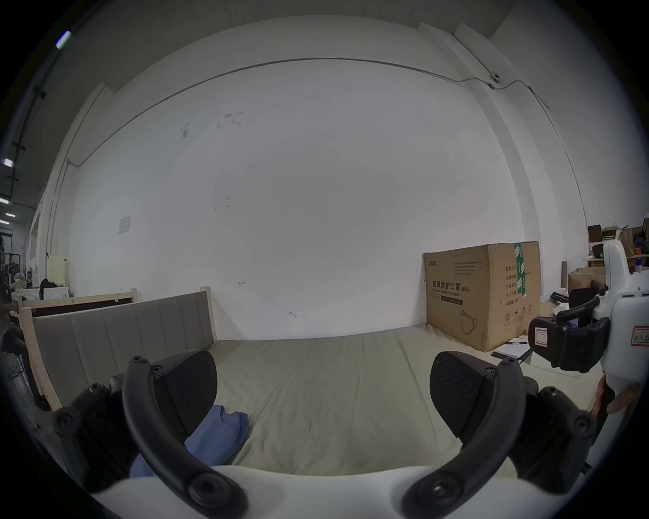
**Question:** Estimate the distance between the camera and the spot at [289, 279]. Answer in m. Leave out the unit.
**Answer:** 1.23

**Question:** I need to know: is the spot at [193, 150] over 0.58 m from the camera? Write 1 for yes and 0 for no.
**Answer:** 1

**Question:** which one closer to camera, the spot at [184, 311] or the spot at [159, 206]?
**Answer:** spot at [184, 311]

